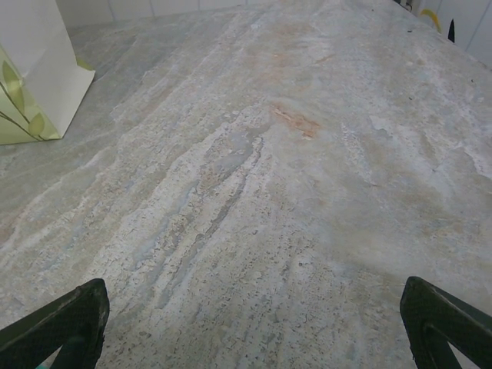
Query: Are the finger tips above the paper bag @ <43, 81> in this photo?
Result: No.
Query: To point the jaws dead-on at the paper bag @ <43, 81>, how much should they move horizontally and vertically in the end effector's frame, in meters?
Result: It's 0.163 m to the left and 0.044 m up in the gripper's frame.
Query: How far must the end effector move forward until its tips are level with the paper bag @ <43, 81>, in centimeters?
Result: 17.0 cm from the fingertips.
